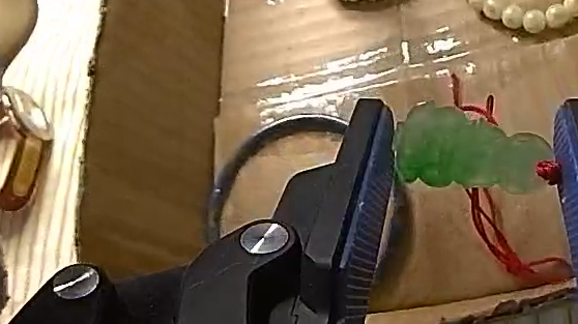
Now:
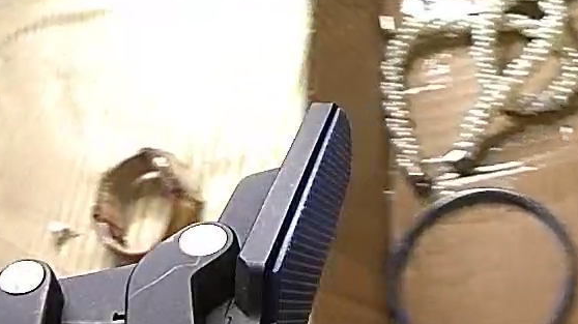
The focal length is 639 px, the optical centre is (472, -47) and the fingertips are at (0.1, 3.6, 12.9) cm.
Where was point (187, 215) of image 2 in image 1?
[32, 155]
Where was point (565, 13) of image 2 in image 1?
out of view
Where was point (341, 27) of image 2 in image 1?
out of view
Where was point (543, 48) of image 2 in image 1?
out of view
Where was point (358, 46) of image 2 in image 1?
out of view
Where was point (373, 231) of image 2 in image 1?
[200, 167]
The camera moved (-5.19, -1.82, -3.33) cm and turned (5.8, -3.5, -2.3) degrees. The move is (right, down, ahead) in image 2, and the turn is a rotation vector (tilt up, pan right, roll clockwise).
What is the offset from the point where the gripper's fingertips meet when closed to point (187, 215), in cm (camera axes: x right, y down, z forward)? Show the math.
Same point in image 1: (32, 155)
Lens distortion: too large to triangulate
Depth ≈ 25.7 cm
Right of the camera ≈ -13.2 cm
Down from the camera ≈ 12.2 cm
Offset = (right, down, depth) - fingertips = (-13.2, 12.2, 25.7) - (0.1, 3.6, 12.9) = (-13.3, 8.6, 12.8) cm
Between the fingers? no
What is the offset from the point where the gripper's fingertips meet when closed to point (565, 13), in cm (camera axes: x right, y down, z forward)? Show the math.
Same point in image 1: out of view, so can't triangulate
Depth ≈ 28.5 cm
Right of the camera = (x - centre x) * depth / focal length = (565 - 472) * 28.5 / 639 = 4.1 cm
Down from the camera = (y - centre y) * depth / focal length = (13 - (-47)) * 28.5 / 639 = 2.7 cm
Offset = (right, down, depth) - fingertips = (4.1, 2.7, 28.5) - (0.1, 3.6, 12.9) = (4.0, -0.9, 15.6) cm
Between the fingers? no
